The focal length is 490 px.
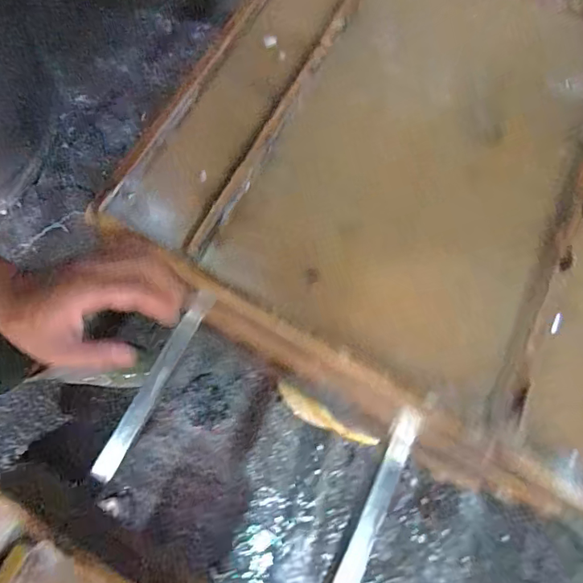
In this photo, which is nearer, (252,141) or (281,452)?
(252,141)

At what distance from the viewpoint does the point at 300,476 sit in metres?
1.311

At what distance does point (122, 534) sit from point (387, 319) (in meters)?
0.957

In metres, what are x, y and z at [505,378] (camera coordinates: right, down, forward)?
(0.190, 0.074, 0.500)

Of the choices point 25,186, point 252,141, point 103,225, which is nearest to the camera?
point 103,225

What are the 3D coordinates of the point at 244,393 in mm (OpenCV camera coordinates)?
(-131, 248, 1294)

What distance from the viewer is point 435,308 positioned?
534 millimetres

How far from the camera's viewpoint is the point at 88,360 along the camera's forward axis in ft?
1.278

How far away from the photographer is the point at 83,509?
1.159 metres

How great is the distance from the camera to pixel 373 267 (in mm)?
542

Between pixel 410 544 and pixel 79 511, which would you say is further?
pixel 410 544

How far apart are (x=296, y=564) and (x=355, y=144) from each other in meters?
1.090

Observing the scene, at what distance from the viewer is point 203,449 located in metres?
1.251

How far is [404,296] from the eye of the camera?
53.9cm

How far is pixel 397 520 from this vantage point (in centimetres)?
134.9

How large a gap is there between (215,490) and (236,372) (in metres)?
0.273

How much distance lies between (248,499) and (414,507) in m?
0.411

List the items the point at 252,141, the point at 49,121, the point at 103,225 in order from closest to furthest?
1. the point at 103,225
2. the point at 252,141
3. the point at 49,121

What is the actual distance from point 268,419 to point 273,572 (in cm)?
33.7

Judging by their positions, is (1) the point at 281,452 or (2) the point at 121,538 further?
(1) the point at 281,452

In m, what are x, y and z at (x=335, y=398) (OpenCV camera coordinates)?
(0.098, 0.260, 1.335)

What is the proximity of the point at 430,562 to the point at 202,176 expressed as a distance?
119.0 centimetres

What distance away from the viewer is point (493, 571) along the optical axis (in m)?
1.334
